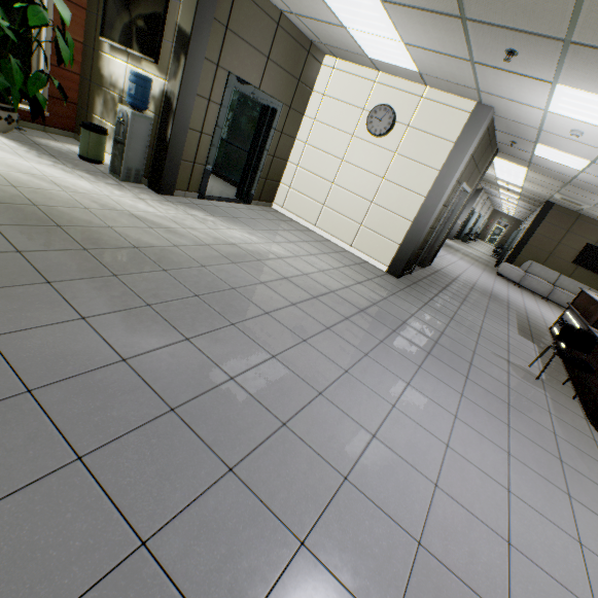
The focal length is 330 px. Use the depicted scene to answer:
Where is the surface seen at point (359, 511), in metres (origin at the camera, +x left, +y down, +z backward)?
(-0.34, 1.19, -1.84)

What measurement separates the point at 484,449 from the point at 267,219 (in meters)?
5.46

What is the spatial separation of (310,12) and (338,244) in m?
3.93

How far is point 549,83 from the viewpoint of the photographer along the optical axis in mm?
3818

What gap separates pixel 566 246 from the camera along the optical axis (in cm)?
1240

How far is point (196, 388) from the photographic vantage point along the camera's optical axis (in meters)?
2.18

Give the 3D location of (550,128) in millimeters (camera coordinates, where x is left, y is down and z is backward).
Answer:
(-4017, -2728, -5150)

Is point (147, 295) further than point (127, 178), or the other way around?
point (127, 178)

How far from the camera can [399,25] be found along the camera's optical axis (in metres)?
4.07

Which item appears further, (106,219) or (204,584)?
(106,219)

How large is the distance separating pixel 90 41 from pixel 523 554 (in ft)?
28.5

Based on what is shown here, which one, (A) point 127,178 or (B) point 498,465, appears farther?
(A) point 127,178

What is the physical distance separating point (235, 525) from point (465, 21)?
4.79m

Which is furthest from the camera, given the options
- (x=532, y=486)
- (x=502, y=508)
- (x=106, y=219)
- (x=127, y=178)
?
(x=127, y=178)

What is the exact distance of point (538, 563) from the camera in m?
1.97

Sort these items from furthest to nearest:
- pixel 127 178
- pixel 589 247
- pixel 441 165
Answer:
pixel 589 247 → pixel 441 165 → pixel 127 178

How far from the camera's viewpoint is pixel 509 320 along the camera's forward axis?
24.0 ft

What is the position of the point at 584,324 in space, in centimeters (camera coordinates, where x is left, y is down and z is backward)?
(-550, 49, -619)

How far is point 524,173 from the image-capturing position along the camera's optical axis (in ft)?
31.0

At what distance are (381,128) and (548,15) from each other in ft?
12.3

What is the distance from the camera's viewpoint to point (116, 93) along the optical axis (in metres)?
5.65

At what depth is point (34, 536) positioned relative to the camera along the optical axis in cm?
126

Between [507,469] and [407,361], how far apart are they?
4.31 ft
